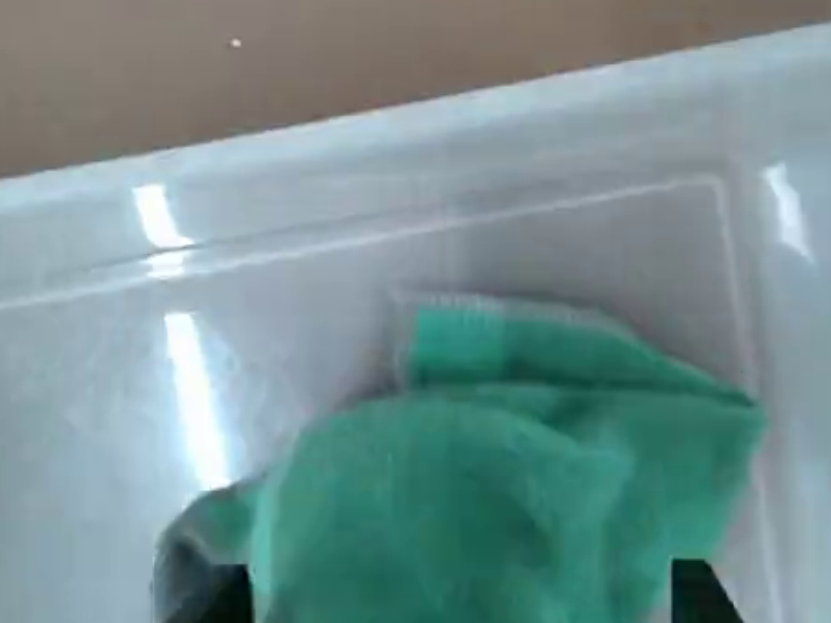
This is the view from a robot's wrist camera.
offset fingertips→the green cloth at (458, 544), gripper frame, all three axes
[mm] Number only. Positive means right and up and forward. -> [-2, 4, 1]
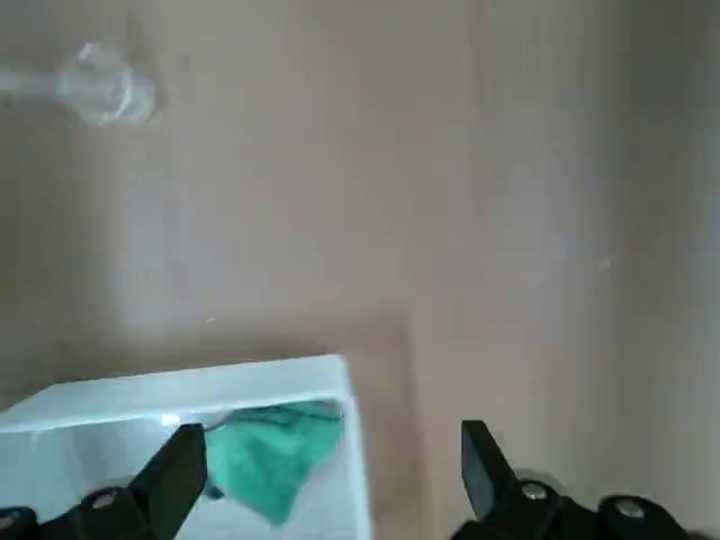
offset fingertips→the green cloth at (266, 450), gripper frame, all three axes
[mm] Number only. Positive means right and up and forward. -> [-81, -139, 231]
